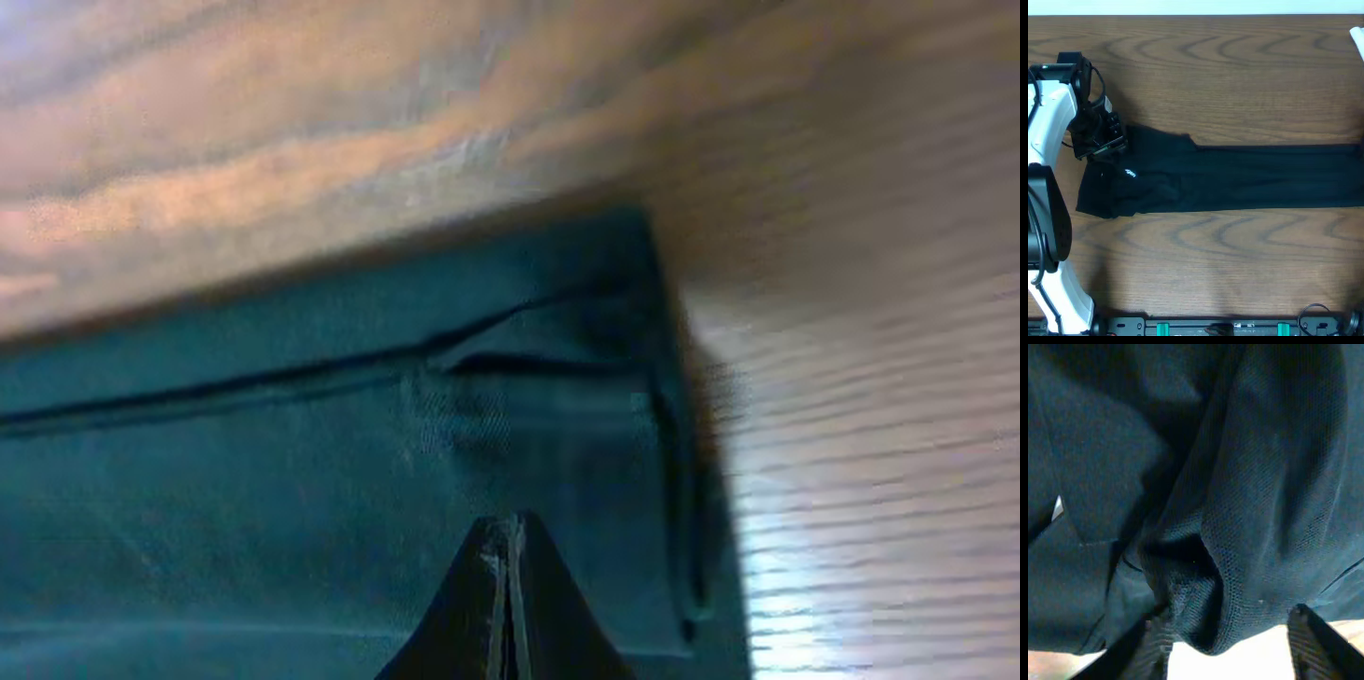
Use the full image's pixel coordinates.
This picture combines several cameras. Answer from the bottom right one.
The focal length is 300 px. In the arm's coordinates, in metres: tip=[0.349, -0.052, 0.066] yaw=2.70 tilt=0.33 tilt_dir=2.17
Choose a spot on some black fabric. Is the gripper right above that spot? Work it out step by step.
Black fabric: pixel (1304, 465)
Spot straight below the gripper: (1216, 583)
Gap right in the picture ≈ 0.036 m
Gap up in the picture ≈ 0.035 m
Picture right, in the arm's axes = (cos(yaw), sin(yaw)) = (cos(2.70), sin(2.70)) = (-0.904, 0.427)
Picture up, in the arm's axes = (-sin(yaw), cos(yaw)) = (-0.427, -0.904)
Move = gap right × picture right + gap up × picture up = 0.036 × (-0.904, 0.427) + 0.035 × (-0.427, -0.904) = (-0.047, -0.016) m
New position = tip + move = (0.349, -0.052) + (-0.047, -0.016) = (0.302, -0.068) m
Distance to move = √((-0.047)² + (-0.016)²) = 0.050 m
Lined up (within 0.02 m)? 0.050 ≥ 0.02, so no
